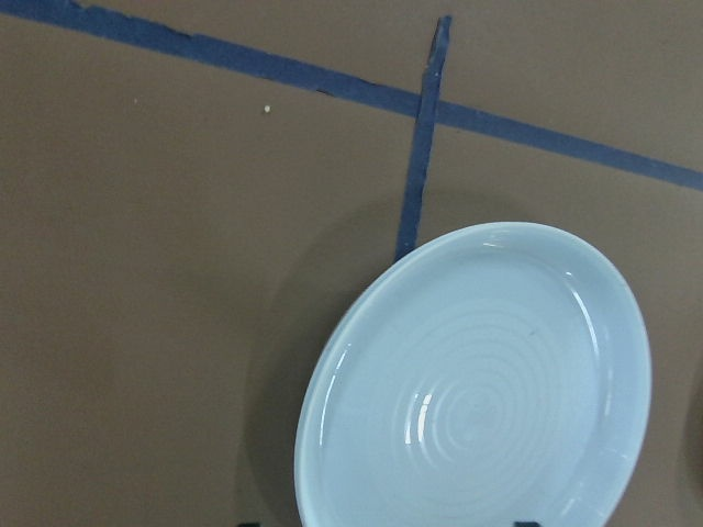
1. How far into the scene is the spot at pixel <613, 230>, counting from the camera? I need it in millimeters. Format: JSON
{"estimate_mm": 270}
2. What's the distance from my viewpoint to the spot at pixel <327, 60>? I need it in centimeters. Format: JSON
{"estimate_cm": 20.3}
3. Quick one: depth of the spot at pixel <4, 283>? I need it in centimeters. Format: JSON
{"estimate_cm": 17.0}
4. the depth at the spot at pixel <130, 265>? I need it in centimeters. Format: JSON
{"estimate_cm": 18.4}
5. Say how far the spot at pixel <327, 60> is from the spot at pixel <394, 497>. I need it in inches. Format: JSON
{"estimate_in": 7.4}
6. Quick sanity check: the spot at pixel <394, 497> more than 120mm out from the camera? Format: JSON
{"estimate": true}
